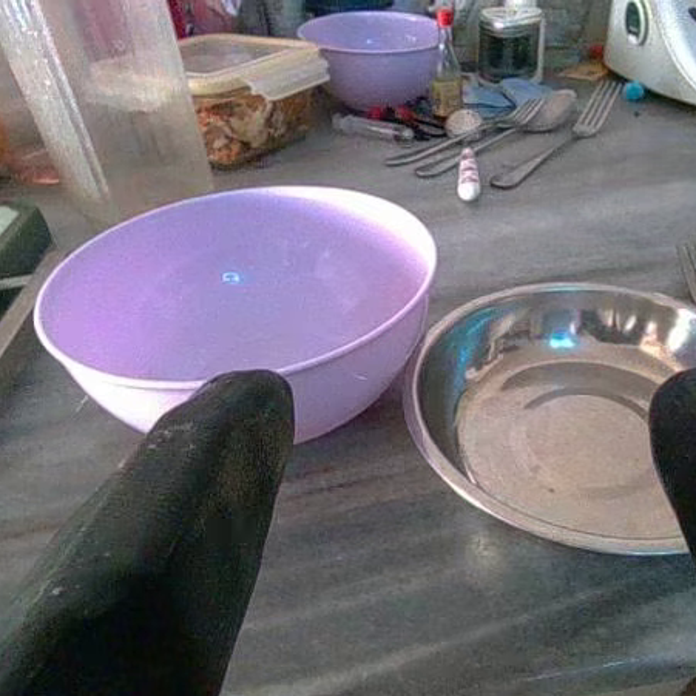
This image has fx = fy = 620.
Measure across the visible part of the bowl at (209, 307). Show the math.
Real span: about 13.3 cm
Edges: (38, 296), (423, 322)
Span in the image = sqrt((423 - 38)^2 + (322 - 296)^2) = 386 px
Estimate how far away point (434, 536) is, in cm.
20.3
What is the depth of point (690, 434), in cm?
8.7
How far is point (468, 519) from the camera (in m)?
0.21
